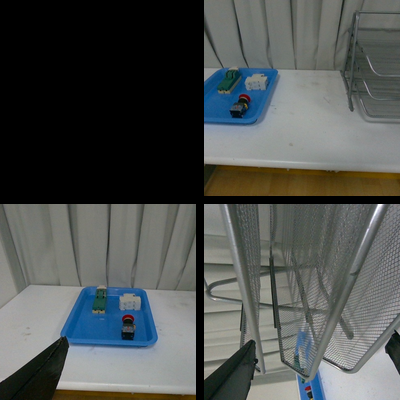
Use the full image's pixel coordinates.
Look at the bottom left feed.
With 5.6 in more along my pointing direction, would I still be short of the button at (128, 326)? yes
